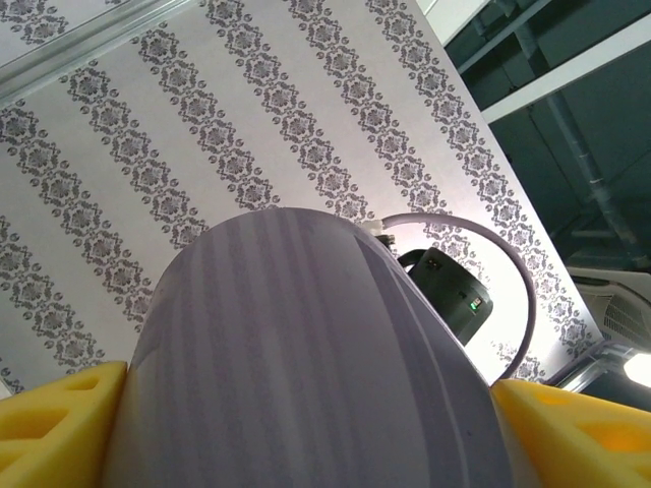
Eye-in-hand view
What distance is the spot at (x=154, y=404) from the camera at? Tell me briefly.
Around 0.076 m.

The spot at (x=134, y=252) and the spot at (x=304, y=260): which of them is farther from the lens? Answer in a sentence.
I think the spot at (x=134, y=252).

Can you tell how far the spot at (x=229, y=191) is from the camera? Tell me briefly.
Looks like 0.713 m.

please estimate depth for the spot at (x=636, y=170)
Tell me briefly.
2.165 m.

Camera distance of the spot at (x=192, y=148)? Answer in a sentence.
The depth is 0.701 m.

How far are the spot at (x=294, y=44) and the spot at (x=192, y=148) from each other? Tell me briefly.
Around 0.266 m, point to point.

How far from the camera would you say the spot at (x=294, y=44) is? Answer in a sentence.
Its depth is about 0.725 m.

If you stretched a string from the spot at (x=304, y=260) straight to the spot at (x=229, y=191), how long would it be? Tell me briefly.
roughly 0.646 m

